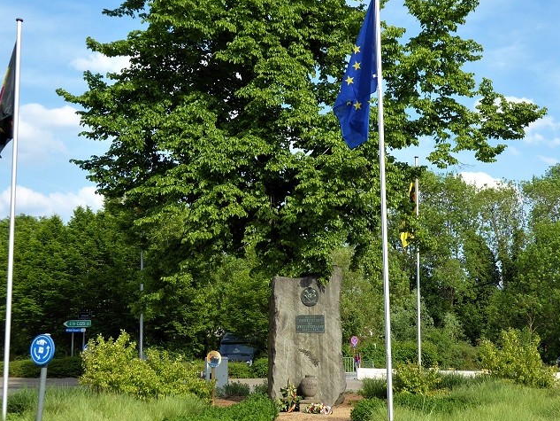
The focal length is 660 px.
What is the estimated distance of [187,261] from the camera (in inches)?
727

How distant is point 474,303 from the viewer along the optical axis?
6116 centimetres

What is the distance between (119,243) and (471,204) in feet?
109

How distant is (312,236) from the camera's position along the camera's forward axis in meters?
17.3

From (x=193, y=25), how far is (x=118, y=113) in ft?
11.0

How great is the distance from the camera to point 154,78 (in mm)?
20229

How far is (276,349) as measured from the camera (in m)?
17.5

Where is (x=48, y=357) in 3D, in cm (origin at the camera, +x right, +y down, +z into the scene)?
(-420, 267, 1217)

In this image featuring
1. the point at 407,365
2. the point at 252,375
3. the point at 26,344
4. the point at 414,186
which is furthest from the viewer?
the point at 26,344

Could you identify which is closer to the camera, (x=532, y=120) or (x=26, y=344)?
(x=532, y=120)

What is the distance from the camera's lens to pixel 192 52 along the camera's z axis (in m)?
19.3

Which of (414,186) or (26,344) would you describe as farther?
(26,344)

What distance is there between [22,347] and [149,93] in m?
33.0

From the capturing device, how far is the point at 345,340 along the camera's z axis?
49.0 metres

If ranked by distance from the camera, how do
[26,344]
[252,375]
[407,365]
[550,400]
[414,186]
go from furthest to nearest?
1. [26,344]
2. [252,375]
3. [414,186]
4. [407,365]
5. [550,400]

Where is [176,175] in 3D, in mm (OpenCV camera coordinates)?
(-2732, -911, 17672)

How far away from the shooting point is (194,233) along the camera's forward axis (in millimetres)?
17160

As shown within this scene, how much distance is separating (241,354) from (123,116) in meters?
25.6

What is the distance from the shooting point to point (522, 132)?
19.5 m

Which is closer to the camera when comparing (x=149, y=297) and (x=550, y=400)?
(x=550, y=400)

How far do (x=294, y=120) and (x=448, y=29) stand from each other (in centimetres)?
568

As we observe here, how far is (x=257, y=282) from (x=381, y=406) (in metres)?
26.2

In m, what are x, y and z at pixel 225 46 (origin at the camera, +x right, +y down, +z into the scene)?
(-1.57, -4.71, 19.22)
